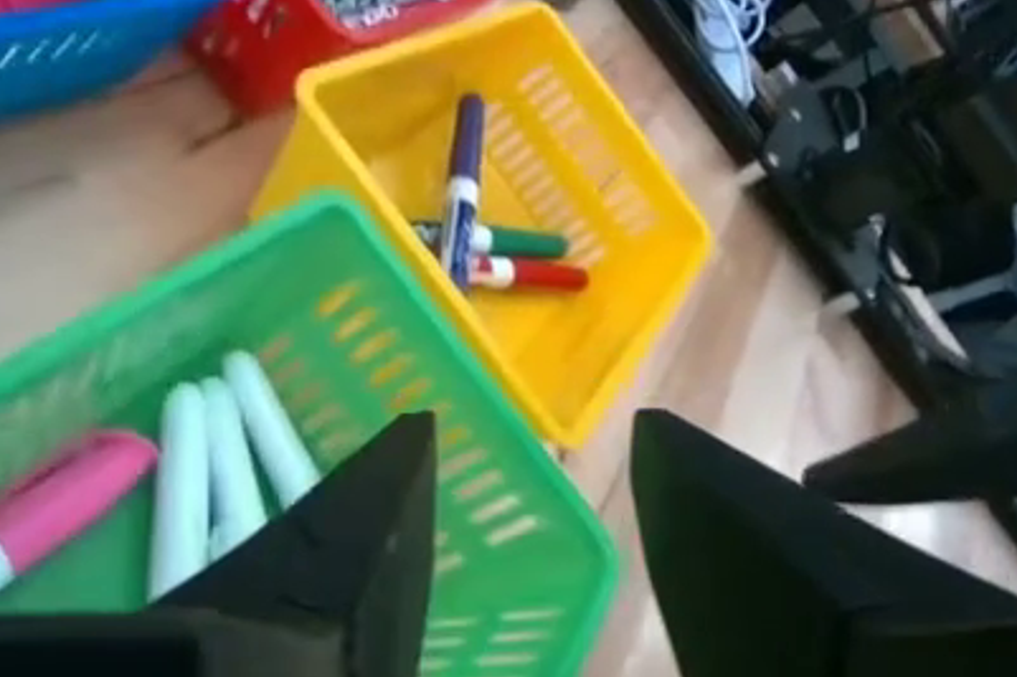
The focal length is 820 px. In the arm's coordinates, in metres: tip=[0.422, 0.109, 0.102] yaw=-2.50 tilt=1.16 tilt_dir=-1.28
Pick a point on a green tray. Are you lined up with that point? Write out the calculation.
Green tray: at (300, 292)
Where the gripper would land if lowered vertically: (195, 657)
Error right in the image ~ -0.007 m (as if seen from straight overhead; perspective puts the point's pixel right of the landing spot)
Error up in the image ~ 0.074 m
Image right, in the arm's axes = (cos(yaw), sin(yaw)) = (cos(-2.50), sin(-2.50)) = (-0.801, -0.598)
Image up, in the arm's axes = (-sin(yaw), cos(yaw)) = (0.598, -0.801)
Move = error right * image right + error up * image up = -0.007 * (-0.801, -0.598) + 0.074 * (0.598, -0.801) = (0.050, -0.055) m
New position = tip + move = (0.422, 0.109) + (0.050, -0.055) = (0.472, 0.054) m
Length of the move = sqrt(0.050**2 + (-0.055)**2) = 0.074 m
Lined up (within 0.02 m)? 0.074 >= 0.02, so no
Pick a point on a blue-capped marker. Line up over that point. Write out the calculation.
Blue-capped marker: at (457, 221)
Where the gripper would land if lowered vertically: (195, 657)
Error right in the image ~ 0.048 m
Error up in the image ~ 0.140 m
Image right, in the arm's axes = (cos(yaw), sin(yaw)) = (cos(-2.50), sin(-2.50)) = (-0.801, -0.598)
Image up, in the arm's axes = (-sin(yaw), cos(yaw)) = (0.598, -0.801)
Move = error right * image right + error up * image up = 0.048 * (-0.801, -0.598) + 0.140 * (0.598, -0.801) = (0.045, -0.141) m
New position = tip + move = (0.422, 0.109) + (0.045, -0.141) = (0.467, -0.032) m
Length of the move = sqrt(0.045**2 + (-0.141)**2) = 0.148 m
Lined up before the move (within 0.02 m)? 0.148 >= 0.02, so no
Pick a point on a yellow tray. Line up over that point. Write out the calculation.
Yellow tray: at (576, 178)
Where the gripper would land if lowered vertically: (195, 657)
Error right in the image ~ 0.099 m
Error up in the image ~ 0.191 m
Image right, in the arm's axes = (cos(yaw), sin(yaw)) = (cos(-2.50), sin(-2.50)) = (-0.801, -0.598)
Image up, in the arm's axes = (-sin(yaw), cos(yaw)) = (0.598, -0.801)
Move = error right * image right + error up * image up = 0.099 * (-0.801, -0.598) + 0.191 * (0.598, -0.801) = (0.035, -0.212) m
New position = tip + move = (0.422, 0.109) + (0.035, -0.212) = (0.457, -0.103) m
Length of the move = sqrt(0.035**2 + (-0.212)**2) = 0.215 m
Lined up before the move (within 0.02 m)? 0.215 >= 0.02, so no
